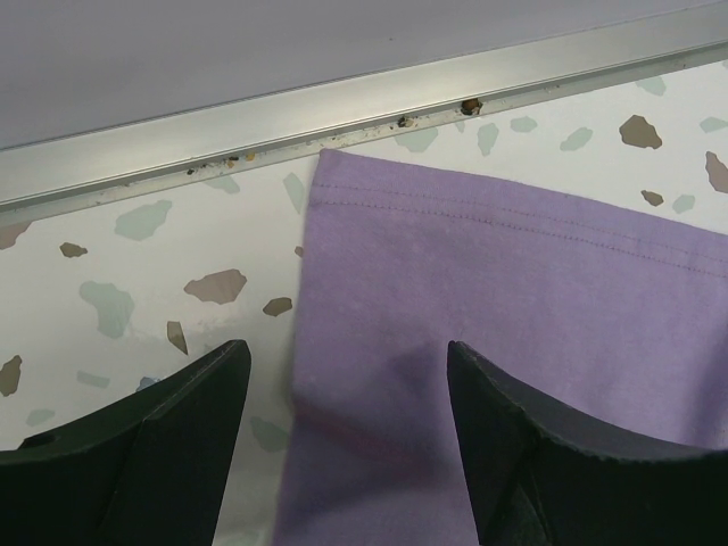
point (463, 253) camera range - 171 mm
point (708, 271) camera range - 184 mm
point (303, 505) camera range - 152 mm
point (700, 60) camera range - 200 mm
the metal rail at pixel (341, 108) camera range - 179 mm
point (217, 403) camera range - 116 mm
